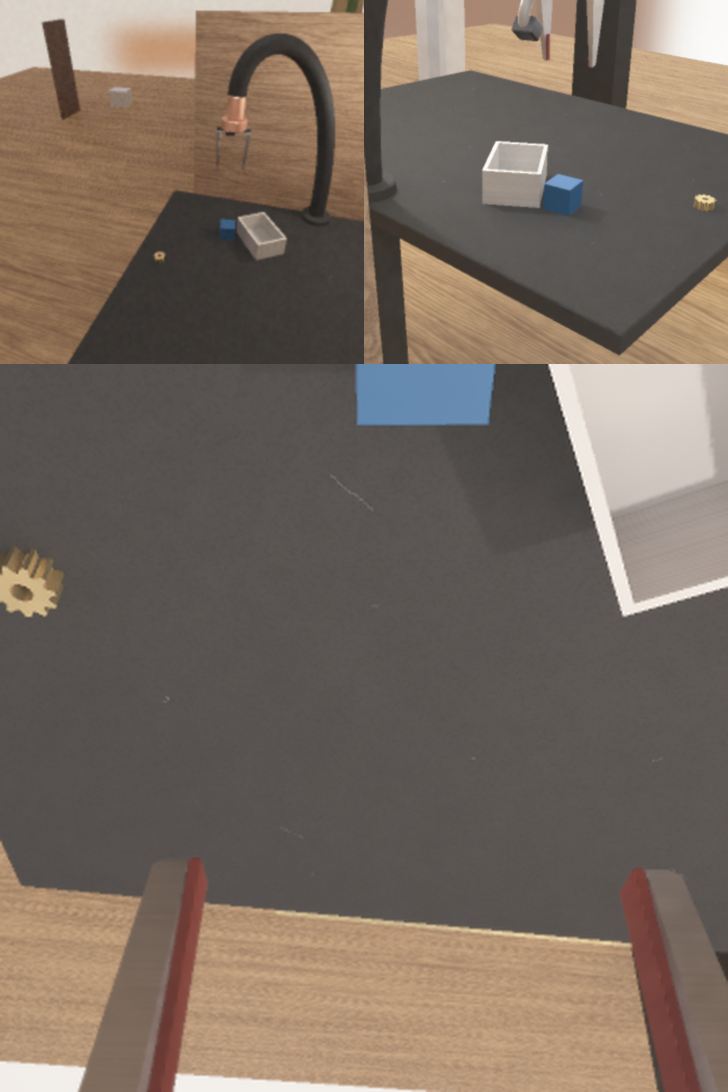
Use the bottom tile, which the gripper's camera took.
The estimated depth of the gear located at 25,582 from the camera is 37 cm.
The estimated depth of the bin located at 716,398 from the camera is 29 cm.
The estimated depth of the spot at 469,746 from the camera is 49 cm.
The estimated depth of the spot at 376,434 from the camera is 31 cm.
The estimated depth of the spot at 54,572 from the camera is 38 cm.
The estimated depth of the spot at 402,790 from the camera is 53 cm.
